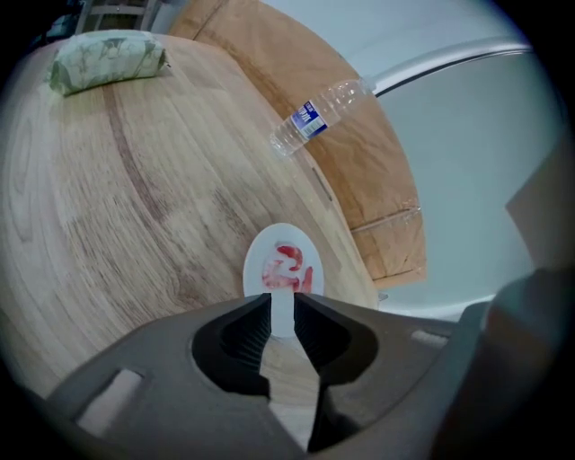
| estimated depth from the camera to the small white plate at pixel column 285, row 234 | 19.7 centimetres |
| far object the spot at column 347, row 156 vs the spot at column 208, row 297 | the spot at column 347, row 156 |
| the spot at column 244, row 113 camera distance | 22.8 centimetres |
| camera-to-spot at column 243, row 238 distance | 15.7 centimetres |
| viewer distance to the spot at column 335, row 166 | 41.9 centimetres |
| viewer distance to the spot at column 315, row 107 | 18.8 centimetres |
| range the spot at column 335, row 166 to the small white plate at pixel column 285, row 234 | 35.4 centimetres |
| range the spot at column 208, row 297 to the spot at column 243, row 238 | 7.4 centimetres |
